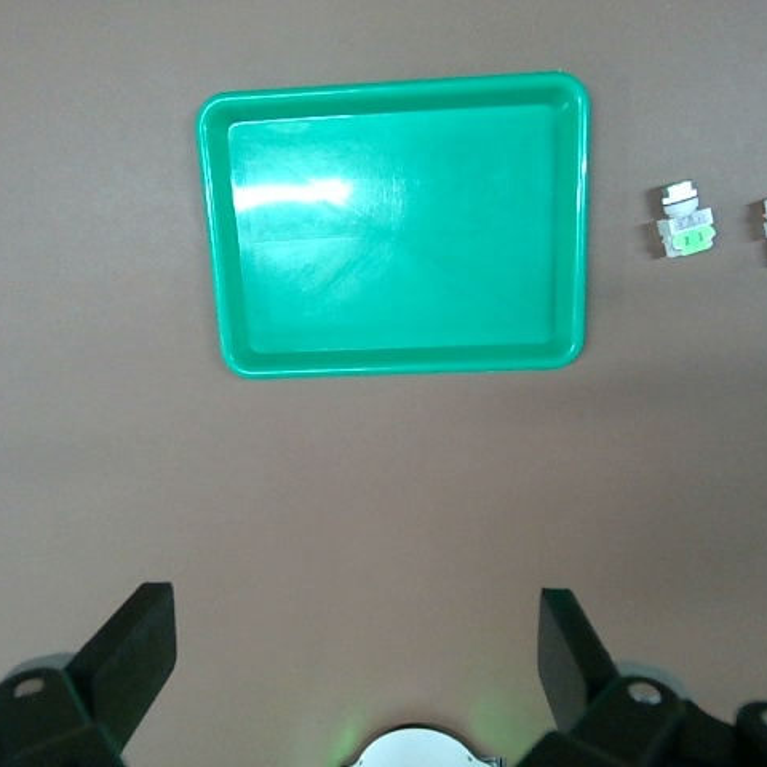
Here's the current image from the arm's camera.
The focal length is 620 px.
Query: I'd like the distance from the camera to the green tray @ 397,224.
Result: 0.57 meters
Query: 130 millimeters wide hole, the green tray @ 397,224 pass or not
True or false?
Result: False
